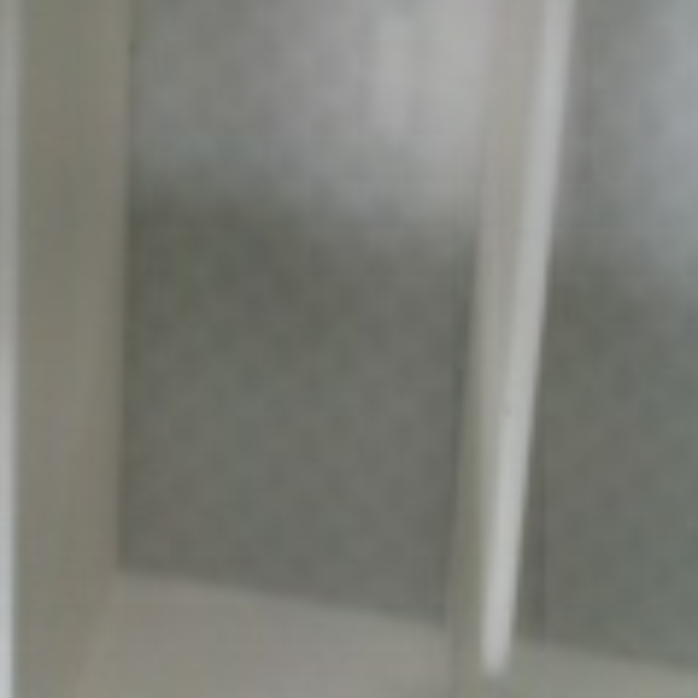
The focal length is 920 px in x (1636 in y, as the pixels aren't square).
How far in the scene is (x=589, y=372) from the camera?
16.8 centimetres

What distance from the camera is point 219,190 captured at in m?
0.163

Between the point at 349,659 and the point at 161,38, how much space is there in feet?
0.230

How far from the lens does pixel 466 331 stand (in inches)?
6.57

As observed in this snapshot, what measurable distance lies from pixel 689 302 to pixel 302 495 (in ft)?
0.240

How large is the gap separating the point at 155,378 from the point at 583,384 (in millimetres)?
78

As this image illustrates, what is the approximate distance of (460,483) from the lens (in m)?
0.171

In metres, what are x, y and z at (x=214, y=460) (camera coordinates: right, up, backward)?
(-0.025, -0.012, -0.172)

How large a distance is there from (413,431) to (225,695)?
0.141 feet

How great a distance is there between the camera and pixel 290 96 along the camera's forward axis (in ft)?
0.526

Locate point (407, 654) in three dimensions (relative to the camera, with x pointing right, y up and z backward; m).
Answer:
(0.011, -0.032, -0.170)

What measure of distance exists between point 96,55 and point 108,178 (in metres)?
0.014

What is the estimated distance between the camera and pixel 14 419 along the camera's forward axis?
0.364 ft

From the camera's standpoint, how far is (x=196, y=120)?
0.161 m

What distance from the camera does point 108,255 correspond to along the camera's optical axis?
6.07 inches

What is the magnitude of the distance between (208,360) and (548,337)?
0.062m

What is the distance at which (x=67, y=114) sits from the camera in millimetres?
127

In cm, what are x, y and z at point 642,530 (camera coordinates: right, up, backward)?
(5.5, -1.9, -17.3)
